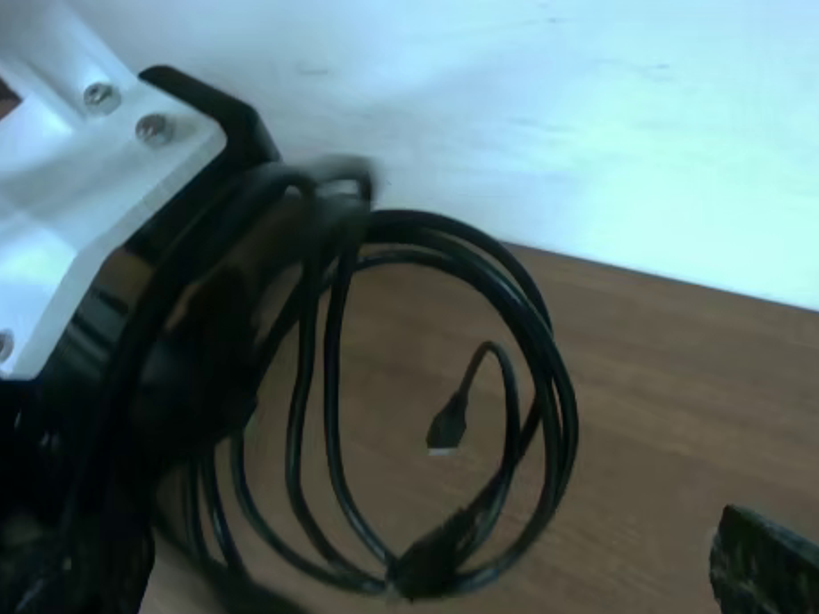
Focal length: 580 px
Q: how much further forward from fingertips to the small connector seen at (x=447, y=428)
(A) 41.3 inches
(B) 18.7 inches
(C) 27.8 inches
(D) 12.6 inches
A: (D) 12.6 inches
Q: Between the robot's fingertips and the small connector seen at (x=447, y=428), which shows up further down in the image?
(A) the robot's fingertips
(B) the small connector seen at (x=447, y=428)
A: (A) the robot's fingertips
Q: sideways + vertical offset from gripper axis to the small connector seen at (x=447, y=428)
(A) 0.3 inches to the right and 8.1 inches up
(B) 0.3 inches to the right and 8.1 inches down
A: (B) 0.3 inches to the right and 8.1 inches down
